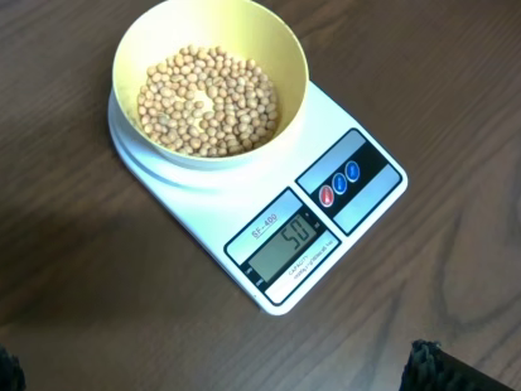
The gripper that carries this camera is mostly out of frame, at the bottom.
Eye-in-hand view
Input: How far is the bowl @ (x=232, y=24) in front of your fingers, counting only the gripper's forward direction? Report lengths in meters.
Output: The fingertips would draw level with the bowl @ (x=232, y=24) after a forward move of 0.252 meters.
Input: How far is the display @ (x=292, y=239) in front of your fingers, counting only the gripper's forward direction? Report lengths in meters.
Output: The fingertips would draw level with the display @ (x=292, y=239) after a forward move of 0.183 meters.
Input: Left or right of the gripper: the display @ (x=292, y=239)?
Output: The display @ (x=292, y=239) is positioned to the gripper's right.
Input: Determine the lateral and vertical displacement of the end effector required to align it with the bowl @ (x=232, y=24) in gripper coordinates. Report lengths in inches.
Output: The alignment correction needed for the bowl @ (x=232, y=24) in the tool frame is 0.5 inches to the right and 2.9 inches up.
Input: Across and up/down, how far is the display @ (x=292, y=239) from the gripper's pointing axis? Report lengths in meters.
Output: To line the gripper up with the display @ (x=292, y=239) in its own frame, it should move 0.054 meters to the right and 0.061 meters down.
